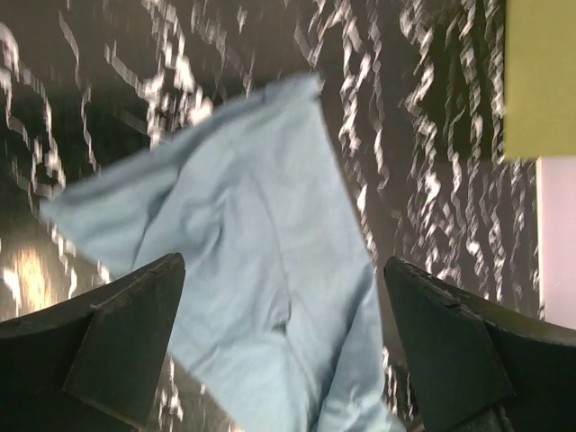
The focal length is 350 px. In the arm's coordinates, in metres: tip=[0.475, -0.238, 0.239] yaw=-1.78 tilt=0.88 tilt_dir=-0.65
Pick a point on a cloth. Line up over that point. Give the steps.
Cloth: pixel (245, 195)
Spot straight below the gripper: (182, 219)
Gap right in the picture ≈ 0.064 m
Gap up in the picture ≈ 0.024 m
Picture right, in the arm's axes = (cos(yaw), sin(yaw)) = (cos(-1.78), sin(-1.78)) = (-0.208, -0.978)
Picture up, in the arm's axes = (-sin(yaw), cos(yaw)) = (0.978, -0.208)
Move = gap right × picture right + gap up × picture up = 0.064 × (-0.208, -0.978) + 0.024 × (0.978, -0.208) = (0.010, -0.068) m
Target = tip + move = (0.475, -0.238) + (0.010, -0.068) = (0.485, -0.306) m
Distance to move = √(0.010² + (-0.068)²) = 0.069 m
Lined up before the move (within 0.02 m)? 0.069 ≥ 0.02, so no
